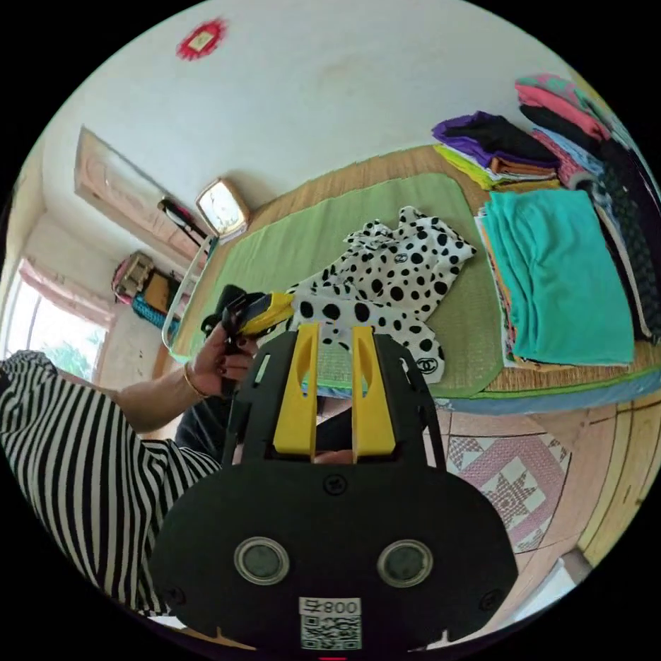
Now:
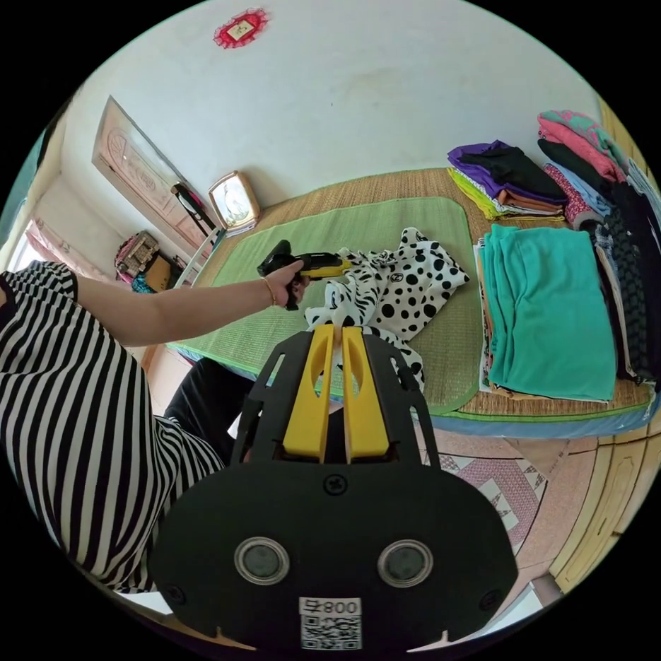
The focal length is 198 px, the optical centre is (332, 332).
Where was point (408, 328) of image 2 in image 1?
[420, 309]
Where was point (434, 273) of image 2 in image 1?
[439, 249]
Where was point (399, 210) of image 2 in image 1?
[392, 191]
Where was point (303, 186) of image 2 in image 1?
[290, 182]
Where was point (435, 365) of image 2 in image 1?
[455, 345]
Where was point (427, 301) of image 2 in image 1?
[436, 279]
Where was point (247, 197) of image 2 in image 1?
[235, 202]
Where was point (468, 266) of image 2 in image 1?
[472, 238]
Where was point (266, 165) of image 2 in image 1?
[249, 166]
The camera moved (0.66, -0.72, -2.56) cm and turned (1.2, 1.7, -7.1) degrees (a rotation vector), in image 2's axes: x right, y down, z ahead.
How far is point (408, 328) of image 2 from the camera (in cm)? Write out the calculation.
Match in image 1: (420, 309)
Lens distortion: small
With the camera's turn undone = (420, 309) rotated by (-1.2, -1.7, 7.1) degrees = (415, 324)
Disparity in x = 415 - 408 = 7 px, too small to triangulate
Estimated depth ≈ 38.3 cm
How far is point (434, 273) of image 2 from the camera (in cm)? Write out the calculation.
Match in image 1: (439, 249)
Lens distortion: too large to triangulate
Estimated depth ≈ 39.7 cm
